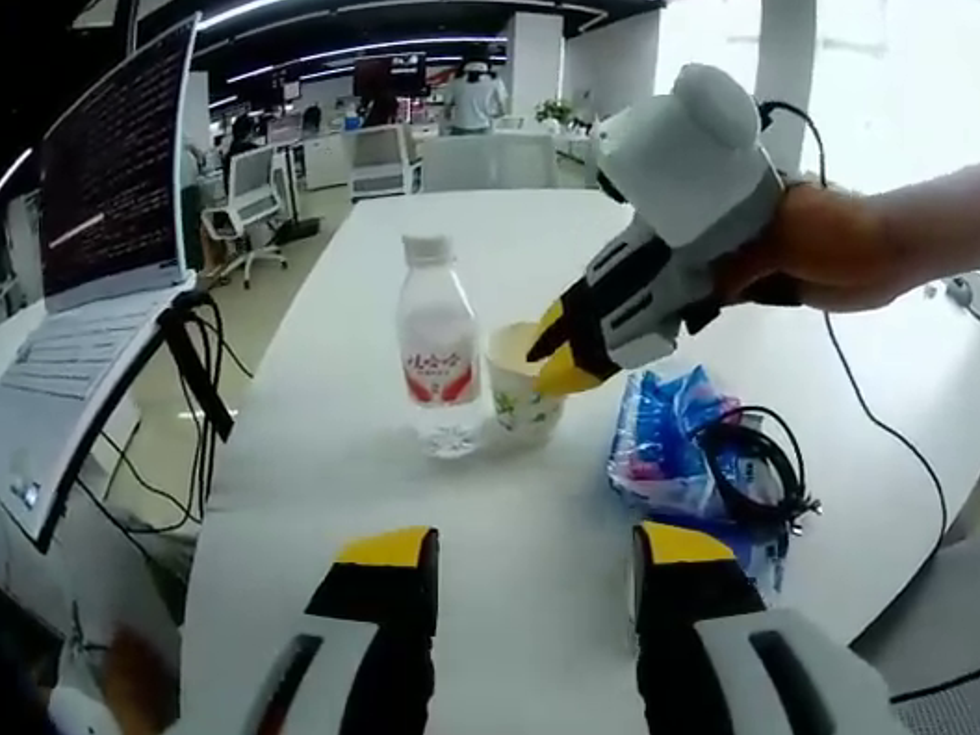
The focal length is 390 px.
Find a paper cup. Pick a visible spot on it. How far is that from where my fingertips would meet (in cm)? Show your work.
Where the fingertips would meet: at (529, 510), depth: about 12.4 cm
Paper cup: at (528, 416), depth: about 29.3 cm
Forward = object depth - fingertip depth = 29.3 - 12.4 = 16.9 cm
Right of the fingertips: about -0.4 cm
Down from the fingertips: about -0.8 cm
Total distance = sqrt(forward^2 + right^2 + down^2) = sqrt(16.9^2 + (-0.4)^2 + (-0.8)^2) = 16.9 cm
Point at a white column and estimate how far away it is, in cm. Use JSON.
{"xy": [535, 36], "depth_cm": 423.3}
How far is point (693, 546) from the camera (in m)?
0.090
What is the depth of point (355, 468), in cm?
28.3
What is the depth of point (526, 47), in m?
4.316
